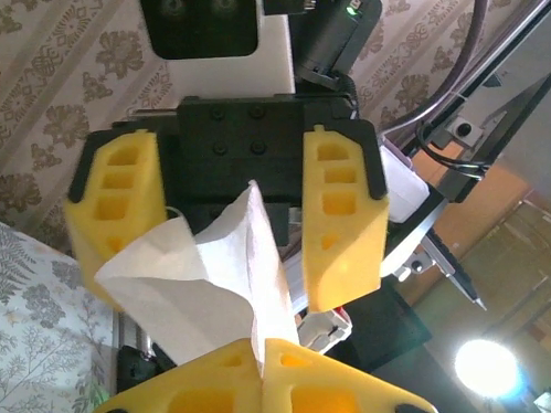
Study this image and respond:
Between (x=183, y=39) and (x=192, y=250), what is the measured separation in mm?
93

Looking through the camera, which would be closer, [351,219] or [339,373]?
[339,373]

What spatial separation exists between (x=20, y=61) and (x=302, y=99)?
21.86 inches

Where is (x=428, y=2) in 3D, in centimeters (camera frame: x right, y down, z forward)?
(24.7, -32.9, 69.9)

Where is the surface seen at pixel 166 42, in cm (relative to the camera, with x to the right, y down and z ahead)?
(-4.0, -6.1, 15.6)

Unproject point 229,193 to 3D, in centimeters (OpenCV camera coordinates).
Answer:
(-2.1, -0.6, 19.0)

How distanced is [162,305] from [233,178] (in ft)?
0.304

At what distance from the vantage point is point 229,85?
18.2 cm

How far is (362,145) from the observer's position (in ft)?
0.497

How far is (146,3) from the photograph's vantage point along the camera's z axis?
14.4 centimetres

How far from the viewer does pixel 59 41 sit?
1.867 feet

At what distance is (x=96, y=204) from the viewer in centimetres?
13.2

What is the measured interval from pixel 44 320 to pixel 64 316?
33mm

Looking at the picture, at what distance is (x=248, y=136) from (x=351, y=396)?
125 millimetres

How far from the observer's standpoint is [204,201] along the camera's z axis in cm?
19.1

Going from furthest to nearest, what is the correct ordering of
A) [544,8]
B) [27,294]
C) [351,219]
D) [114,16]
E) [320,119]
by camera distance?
[544,8]
[114,16]
[27,294]
[320,119]
[351,219]

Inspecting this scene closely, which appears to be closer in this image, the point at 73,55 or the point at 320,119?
the point at 320,119

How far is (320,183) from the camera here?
0.454 ft

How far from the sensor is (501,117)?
0.733 meters

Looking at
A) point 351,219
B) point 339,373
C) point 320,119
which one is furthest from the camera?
point 320,119

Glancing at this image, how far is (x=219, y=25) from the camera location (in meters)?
0.152

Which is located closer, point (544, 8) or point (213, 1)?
point (213, 1)

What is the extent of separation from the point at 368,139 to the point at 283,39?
2.06 inches
